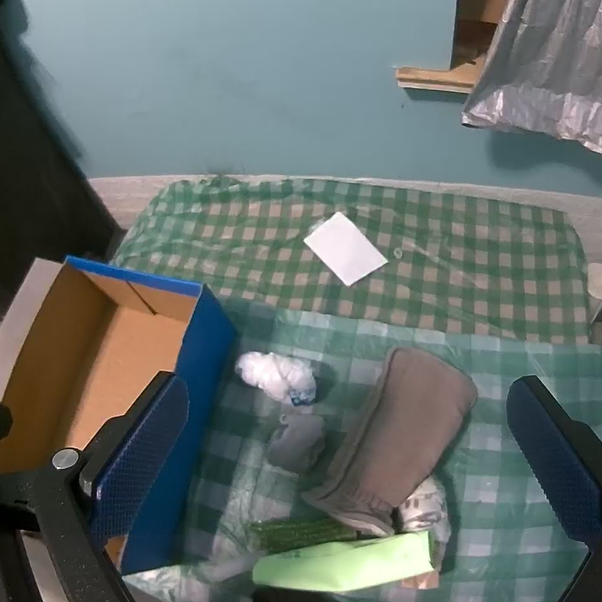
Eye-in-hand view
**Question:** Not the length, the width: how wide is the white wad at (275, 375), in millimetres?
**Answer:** About 47 mm, judging by the image.

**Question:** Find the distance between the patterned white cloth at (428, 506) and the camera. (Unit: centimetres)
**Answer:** The depth is 30 cm.

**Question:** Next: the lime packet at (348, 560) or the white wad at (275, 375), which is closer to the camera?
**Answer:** That would be the lime packet.

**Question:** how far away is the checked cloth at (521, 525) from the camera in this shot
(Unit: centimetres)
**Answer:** Maybe 32 cm.

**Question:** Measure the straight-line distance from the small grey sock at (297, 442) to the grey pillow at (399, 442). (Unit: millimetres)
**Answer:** 99 mm or so.

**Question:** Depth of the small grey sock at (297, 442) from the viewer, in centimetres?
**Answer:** That's 36 cm.

